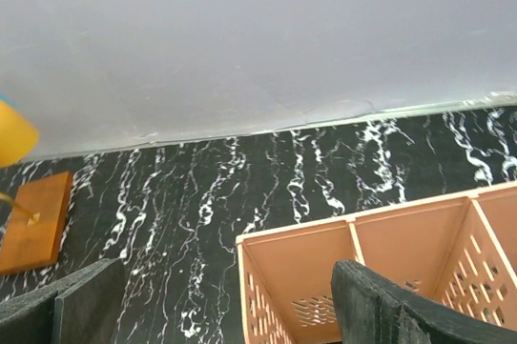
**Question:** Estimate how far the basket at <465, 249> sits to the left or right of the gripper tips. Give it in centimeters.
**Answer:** Right by 17.0 centimeters.

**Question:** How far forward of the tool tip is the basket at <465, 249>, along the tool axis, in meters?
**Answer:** 0.073 meters.

